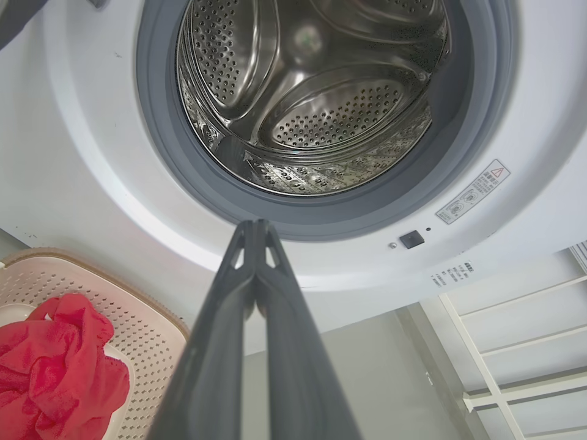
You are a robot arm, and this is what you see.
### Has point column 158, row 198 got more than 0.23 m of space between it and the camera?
Yes.

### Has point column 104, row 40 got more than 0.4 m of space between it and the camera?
No.

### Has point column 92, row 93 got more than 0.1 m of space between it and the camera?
Yes.

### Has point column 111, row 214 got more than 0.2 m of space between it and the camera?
Yes.

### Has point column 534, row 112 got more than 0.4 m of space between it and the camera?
No.

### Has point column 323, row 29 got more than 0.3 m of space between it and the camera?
Yes.

